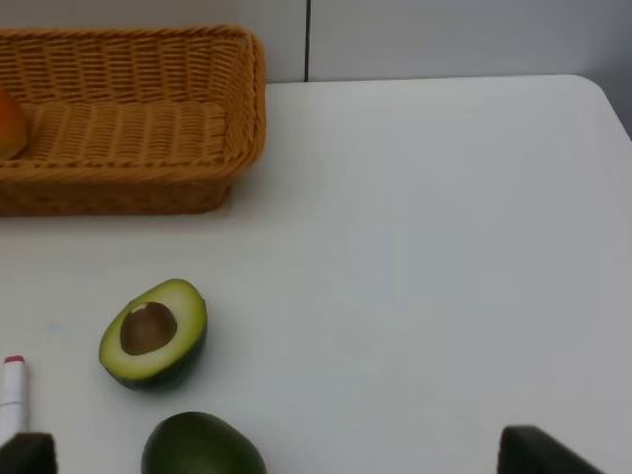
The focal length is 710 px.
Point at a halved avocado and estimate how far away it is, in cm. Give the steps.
Position in the image: (154, 340)
Endpoints: (116, 379), (200, 295)
Size in pixels = √((200 - 116)² + (379 - 295)²) = 119 px
Actual size ≈ 7.5 cm
Depth = focal length × actual size / size in pixels = 710 × 7.5 / 119 = 44.7 cm
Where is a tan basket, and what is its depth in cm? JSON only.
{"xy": [145, 117], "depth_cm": 64.1}
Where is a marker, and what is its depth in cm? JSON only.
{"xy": [13, 401], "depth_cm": 43.8}
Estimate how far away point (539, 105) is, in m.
0.659
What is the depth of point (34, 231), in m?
0.547
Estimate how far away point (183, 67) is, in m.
0.634
